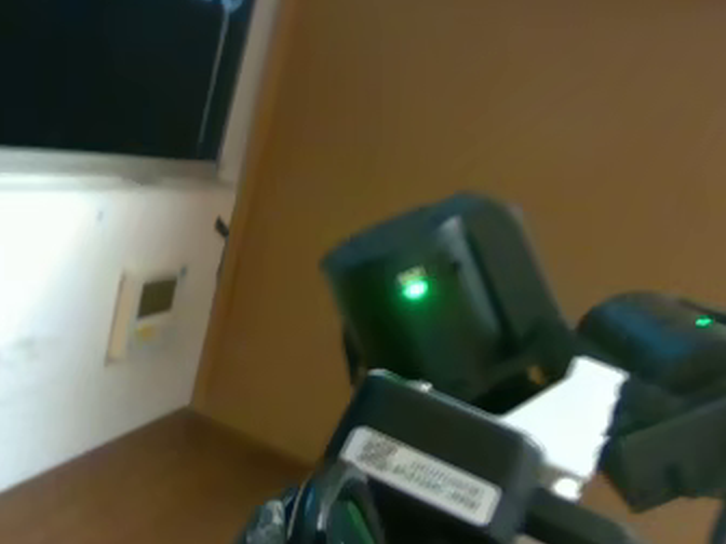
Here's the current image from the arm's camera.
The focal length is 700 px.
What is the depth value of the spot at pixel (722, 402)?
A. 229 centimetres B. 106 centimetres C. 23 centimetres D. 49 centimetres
C

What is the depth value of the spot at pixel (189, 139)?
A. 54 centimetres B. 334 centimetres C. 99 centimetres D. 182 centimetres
C

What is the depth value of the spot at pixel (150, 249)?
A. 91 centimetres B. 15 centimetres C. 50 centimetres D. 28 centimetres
A

